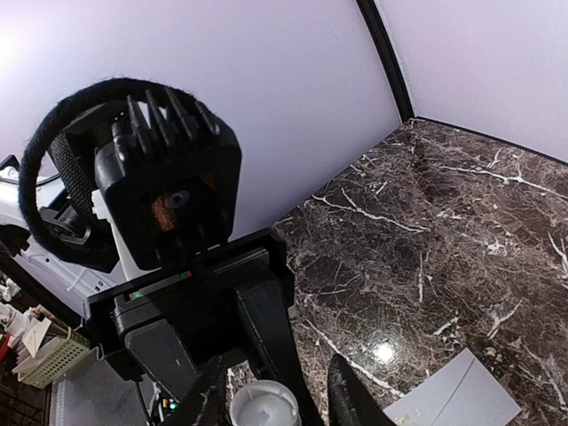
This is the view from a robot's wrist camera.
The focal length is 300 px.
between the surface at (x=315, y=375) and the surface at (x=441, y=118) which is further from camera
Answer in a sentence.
Ranking the surface at (x=315, y=375) and the surface at (x=441, y=118) by depth, the farther comes out as the surface at (x=441, y=118).

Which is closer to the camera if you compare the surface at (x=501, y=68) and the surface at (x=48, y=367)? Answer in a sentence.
The surface at (x=501, y=68) and the surface at (x=48, y=367) differ in depth, and the closer of them is the surface at (x=501, y=68).

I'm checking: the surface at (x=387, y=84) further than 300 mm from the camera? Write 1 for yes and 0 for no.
1

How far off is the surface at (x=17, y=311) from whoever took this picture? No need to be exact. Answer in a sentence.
The surface at (x=17, y=311) appears at a camera distance of 874 mm.

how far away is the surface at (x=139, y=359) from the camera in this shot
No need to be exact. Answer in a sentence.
The z-distance from the camera to the surface at (x=139, y=359) is 96 mm.

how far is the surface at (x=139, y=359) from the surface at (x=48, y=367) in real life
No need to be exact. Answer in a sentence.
A straight line from the surface at (x=48, y=367) to the surface at (x=139, y=359) would be 826 mm long.

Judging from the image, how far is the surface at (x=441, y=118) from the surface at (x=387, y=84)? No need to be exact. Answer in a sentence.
The surface at (x=387, y=84) lies at a distance from the surface at (x=441, y=118) of about 167 mm.

